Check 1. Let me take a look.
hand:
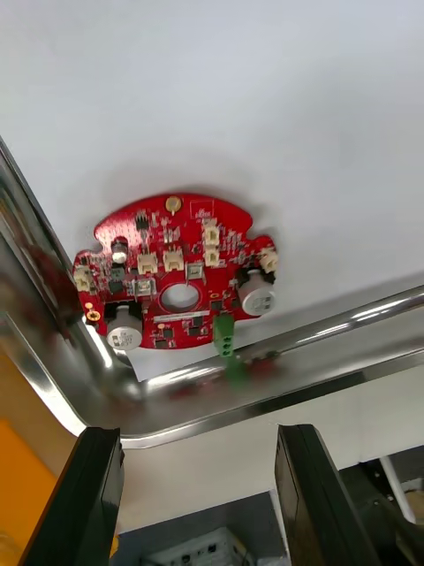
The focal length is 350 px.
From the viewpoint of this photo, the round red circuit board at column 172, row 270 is 15.4 cm away.
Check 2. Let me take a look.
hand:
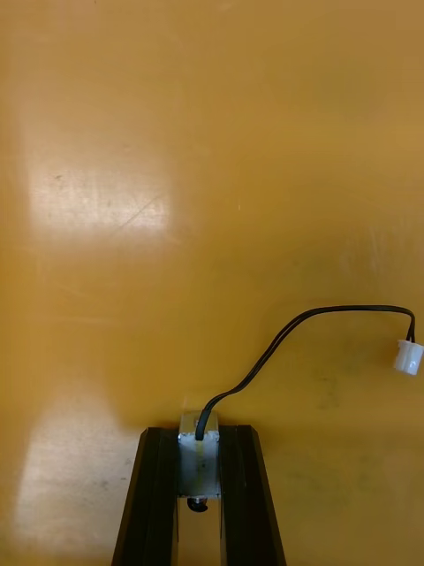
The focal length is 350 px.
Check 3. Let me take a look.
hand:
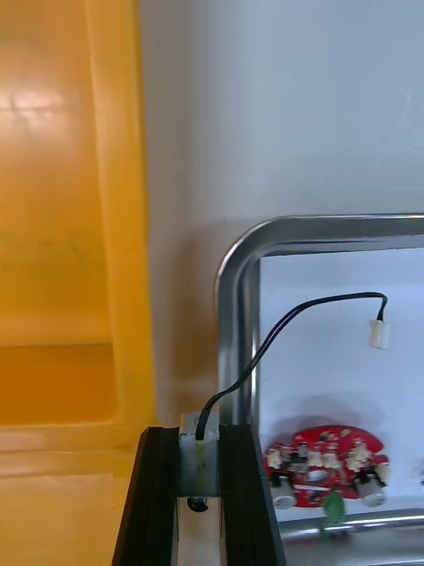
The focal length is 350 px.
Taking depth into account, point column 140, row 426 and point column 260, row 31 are 19.9 cm apart.
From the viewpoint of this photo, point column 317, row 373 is 22.8 cm away.
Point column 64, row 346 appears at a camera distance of 21.4 cm.
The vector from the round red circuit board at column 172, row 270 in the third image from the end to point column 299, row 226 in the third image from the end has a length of 6.4 cm.
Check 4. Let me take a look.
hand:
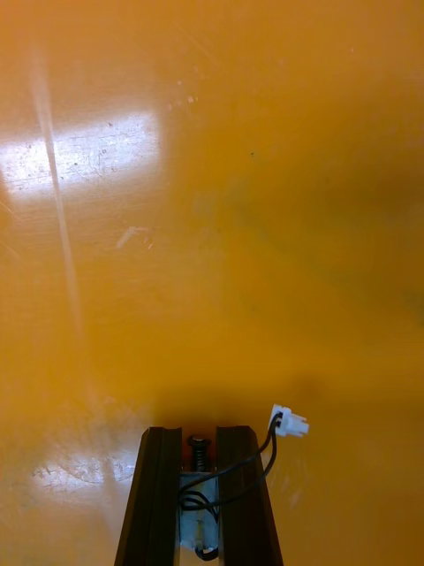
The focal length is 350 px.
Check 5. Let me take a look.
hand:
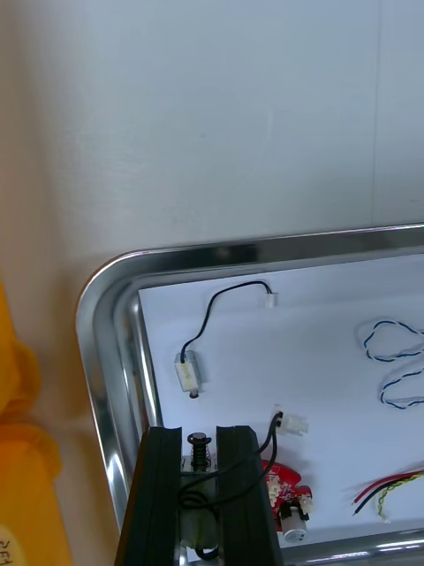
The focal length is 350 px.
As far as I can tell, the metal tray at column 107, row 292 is 16.7 cm from the camera.
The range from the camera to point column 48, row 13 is 16.1 cm.
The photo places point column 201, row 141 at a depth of 17.8 cm.
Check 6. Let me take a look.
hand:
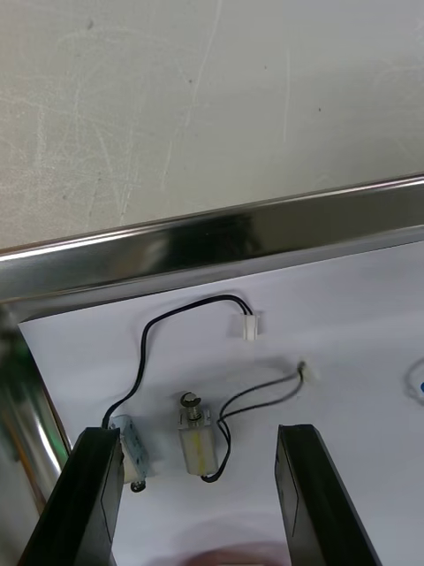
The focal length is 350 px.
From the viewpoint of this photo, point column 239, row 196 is 10.4 cm away.
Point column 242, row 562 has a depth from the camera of 14.5 cm.
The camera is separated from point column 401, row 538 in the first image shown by 42.5 cm.
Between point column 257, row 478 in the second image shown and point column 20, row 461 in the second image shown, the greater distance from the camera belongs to point column 20, row 461 in the second image shown.
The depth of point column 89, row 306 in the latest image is 11.1 cm.
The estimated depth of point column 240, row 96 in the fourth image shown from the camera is 8.3 cm.
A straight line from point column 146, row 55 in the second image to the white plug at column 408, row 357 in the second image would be 10.3 cm long.
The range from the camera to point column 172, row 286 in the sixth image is 10.9 cm.
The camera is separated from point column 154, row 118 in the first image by 13.7 cm.
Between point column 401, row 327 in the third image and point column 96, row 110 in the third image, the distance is 21.5 cm.
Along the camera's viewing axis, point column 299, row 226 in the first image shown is 16.6 cm out.
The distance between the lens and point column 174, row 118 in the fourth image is 8.5 cm.
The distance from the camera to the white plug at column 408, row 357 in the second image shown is 9.1 cm.
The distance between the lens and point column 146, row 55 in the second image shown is 8.6 cm.
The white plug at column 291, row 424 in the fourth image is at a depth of 10.0 cm.
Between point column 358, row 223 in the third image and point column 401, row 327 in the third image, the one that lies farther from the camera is point column 401, row 327 in the third image.
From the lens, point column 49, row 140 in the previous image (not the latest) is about 17.5 cm away.
